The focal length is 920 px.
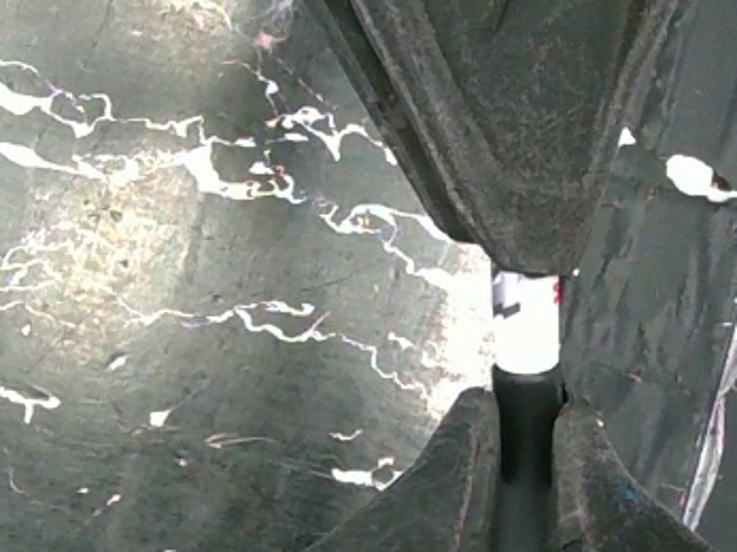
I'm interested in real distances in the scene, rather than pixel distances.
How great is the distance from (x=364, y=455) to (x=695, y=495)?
111 millimetres

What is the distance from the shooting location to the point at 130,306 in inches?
10.96

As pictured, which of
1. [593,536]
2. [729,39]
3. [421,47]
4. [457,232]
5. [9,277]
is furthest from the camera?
[729,39]

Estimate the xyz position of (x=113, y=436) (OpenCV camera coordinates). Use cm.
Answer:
(-7.0, 4.6, 27.6)

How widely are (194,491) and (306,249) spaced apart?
0.077m

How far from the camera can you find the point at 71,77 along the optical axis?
28.0cm

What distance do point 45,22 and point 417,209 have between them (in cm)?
11.7

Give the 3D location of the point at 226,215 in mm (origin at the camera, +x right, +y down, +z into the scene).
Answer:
(-40, -18, 282)

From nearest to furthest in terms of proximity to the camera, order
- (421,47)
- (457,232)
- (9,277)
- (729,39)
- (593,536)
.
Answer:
(593,536) < (421,47) < (457,232) < (9,277) < (729,39)

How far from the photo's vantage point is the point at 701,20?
0.980 ft

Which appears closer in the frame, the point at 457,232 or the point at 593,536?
the point at 593,536

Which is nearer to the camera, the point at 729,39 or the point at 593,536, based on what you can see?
the point at 593,536

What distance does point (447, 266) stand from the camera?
0.287 meters

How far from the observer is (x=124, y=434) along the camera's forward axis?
10.90 inches

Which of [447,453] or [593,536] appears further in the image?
[447,453]

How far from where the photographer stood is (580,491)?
94mm

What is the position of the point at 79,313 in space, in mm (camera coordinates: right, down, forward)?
(-79, 11, 277)

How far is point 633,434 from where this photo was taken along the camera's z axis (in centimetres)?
29.1

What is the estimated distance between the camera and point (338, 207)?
0.934 feet

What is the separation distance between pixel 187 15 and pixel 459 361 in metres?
0.130

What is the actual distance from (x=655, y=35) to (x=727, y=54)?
0.686 ft

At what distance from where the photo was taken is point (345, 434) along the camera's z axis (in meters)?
0.282
